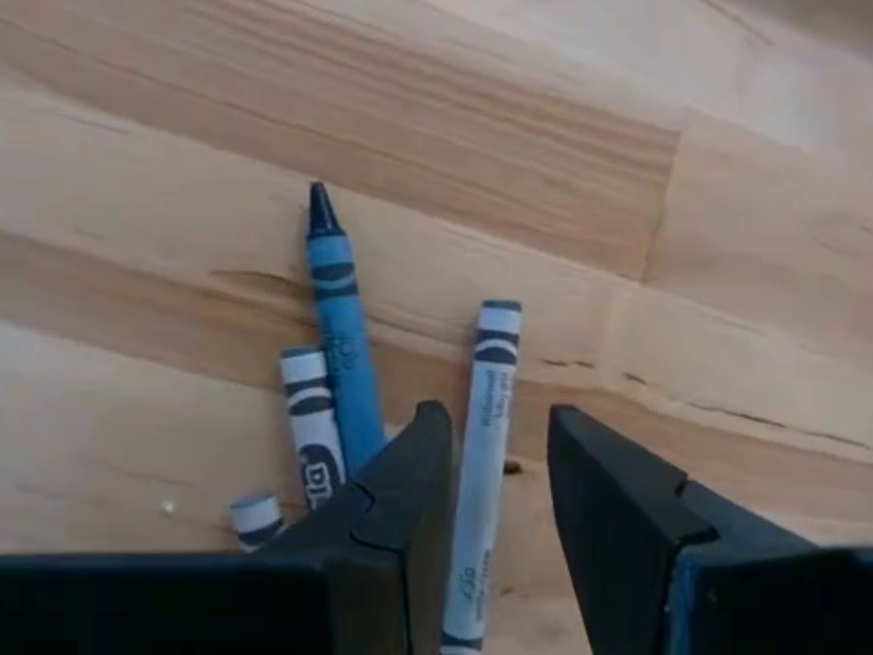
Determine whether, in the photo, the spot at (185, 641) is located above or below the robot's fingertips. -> below
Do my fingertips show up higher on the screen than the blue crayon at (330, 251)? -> no
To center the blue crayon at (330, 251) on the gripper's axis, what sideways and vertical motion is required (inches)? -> left by 1.4 in, then up by 1.1 in
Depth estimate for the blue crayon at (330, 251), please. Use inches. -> 4.6 in
